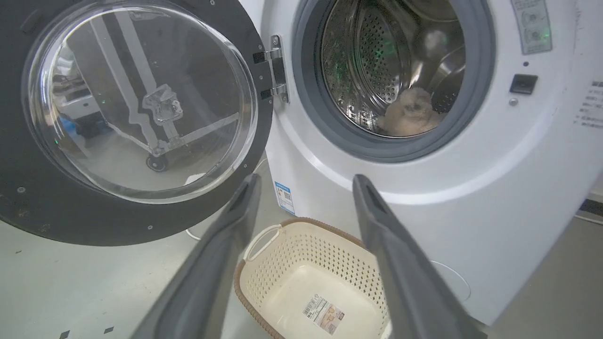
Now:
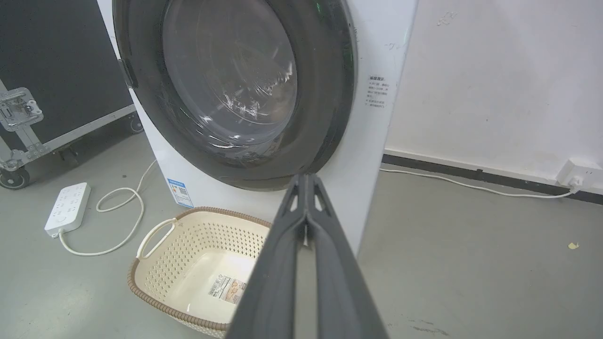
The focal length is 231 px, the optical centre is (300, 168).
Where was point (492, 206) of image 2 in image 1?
out of view
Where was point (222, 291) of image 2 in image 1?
[317, 314]
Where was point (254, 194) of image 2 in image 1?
hidden
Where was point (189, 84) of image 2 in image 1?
[312, 90]
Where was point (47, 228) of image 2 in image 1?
hidden
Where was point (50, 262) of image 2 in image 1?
[172, 239]
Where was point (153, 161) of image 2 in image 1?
[263, 159]
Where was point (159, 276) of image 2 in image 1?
[259, 281]
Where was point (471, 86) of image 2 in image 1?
out of view
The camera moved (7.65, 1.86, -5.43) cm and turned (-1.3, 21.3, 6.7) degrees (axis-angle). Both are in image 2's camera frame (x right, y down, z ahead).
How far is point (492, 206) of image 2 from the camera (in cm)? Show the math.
In image 1: out of view, so can't triangulate
Depth by eye ~ 80.2 cm
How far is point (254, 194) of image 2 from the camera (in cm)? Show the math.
In image 1: hidden, so can't triangulate
Depth by eye ~ 59.7 cm
